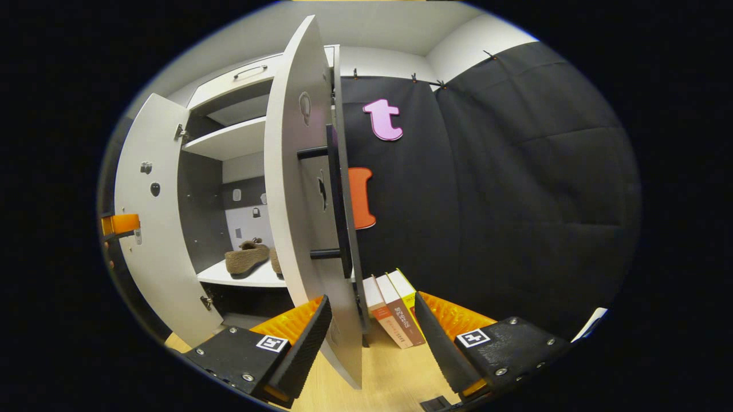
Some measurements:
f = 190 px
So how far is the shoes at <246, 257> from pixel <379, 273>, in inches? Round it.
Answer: 23 in
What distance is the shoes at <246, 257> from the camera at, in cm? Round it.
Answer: 42 cm
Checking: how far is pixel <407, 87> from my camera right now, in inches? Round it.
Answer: 35 in
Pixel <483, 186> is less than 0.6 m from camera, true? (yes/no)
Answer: no
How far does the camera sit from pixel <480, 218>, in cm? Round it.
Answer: 76 cm
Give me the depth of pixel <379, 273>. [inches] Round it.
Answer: 32 in
